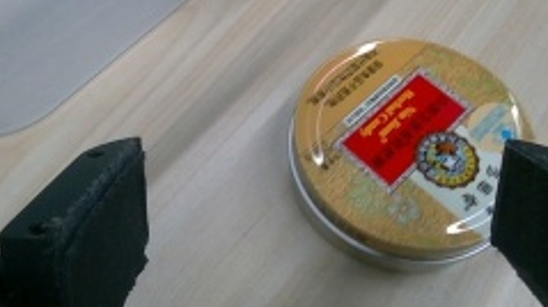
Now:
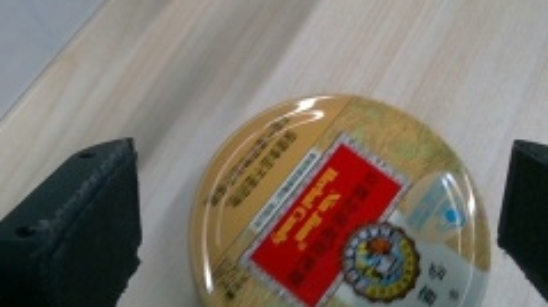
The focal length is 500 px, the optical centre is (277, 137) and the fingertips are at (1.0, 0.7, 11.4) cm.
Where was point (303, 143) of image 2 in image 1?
[388, 70]
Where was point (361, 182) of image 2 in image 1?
[433, 102]
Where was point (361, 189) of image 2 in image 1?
[433, 106]
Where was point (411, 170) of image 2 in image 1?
[474, 99]
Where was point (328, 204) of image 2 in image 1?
[406, 114]
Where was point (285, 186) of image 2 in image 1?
[372, 98]
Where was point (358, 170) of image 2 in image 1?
[431, 94]
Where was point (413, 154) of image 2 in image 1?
[476, 88]
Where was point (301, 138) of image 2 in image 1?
[386, 66]
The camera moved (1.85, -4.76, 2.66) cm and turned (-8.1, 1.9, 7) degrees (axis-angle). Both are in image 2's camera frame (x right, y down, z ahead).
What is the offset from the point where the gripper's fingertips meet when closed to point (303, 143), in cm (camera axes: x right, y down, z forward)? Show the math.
Match in image 1: (388, 70)
Lens distortion: small
With the camera's turn undone = (388, 70) rotated by (8.1, -1.9, -7) degrees = (360, -16)
Disparity in y = -16 − 143 = -159 px
Pixels from centre = -16 − 137 = -153 px
Depth = (focal length × move down − pixels from centre × move ahead) / disparity = (500 × (-4.76) − (-153) × 2.66) / (-159) = (-2380 − (-406.98)) / (-159) = -1973.02 / (-159) = 12.4 cm
Right of the camera = (x − centre x) × depth / focal length = (303 − 277) × 12.4 / 500 = 0.6 cm
Down from the camera = (y − centre y) × depth / focal length = (143 − 137) × 12.4 / 500 = 0.1 cm
From the fingertips = (right, down, depth) − fingertips = (0.6, 0.1, 12.4) − (1.0, 0.7, 11.4) = (-0.4, -0.6, 1.0) cm
Would the fingertips close on that exact spot? maybe
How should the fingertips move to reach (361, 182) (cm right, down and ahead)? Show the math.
Match in image 1: (433, 102)
Lens distortion: small
With the camera's turn undone = (433, 102) rotated by (8.1, -1.9, -7) degrees = (408, 12)
Disparity in y = 12 − 182 = -170 px
Pixels from centre = 12 − 137 = -125 px
Depth = (focal length × move down − pixels from centre × move ahead) / disparity = (500 × (-4.76) − (-125) × 2.66) / (-170) = (-2380 − (-332.5)) / (-170) = -2047.5 / (-170) = 12.0 cm
Right of the camera = (x − centre x) × depth / focal length = (361 − 277) × 12.0 / 500 = 2.0 cm
Down from the camera = (y − centre y) × depth / focal length = (182 − 137) × 12.0 / 500 = 1.1 cm
From the fingertips = (right, down, depth) − fingertips = (2.0, 1.1, 12.0) − (1.0, 0.7, 11.4) = (1.0, 0.4, 0.6) cm
Would the fingertips close on that exact spot? maybe
